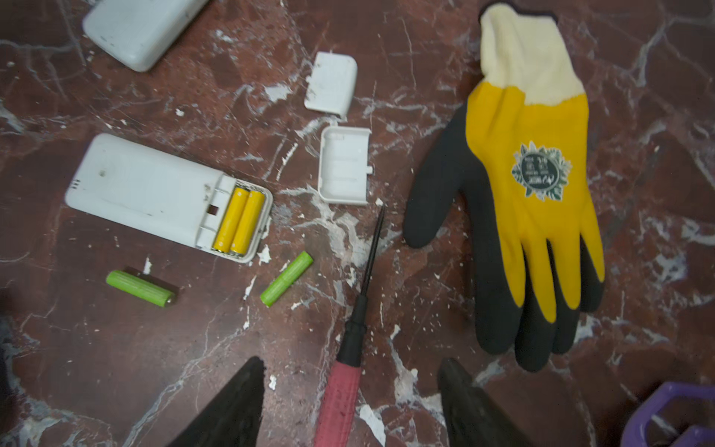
Q1. how far forward must the claw go to be level with the screwdriver
[A] 4.0 centimeters [B] 2.2 centimeters
A1. [A]

Q2. For a straight-on approach to the screwdriver, what lateral and vertical repositioning does the gripper need first?
[A] 0.1 centimeters left; 6.5 centimeters up [B] 0.1 centimeters left; 6.5 centimeters down
A2. [B]

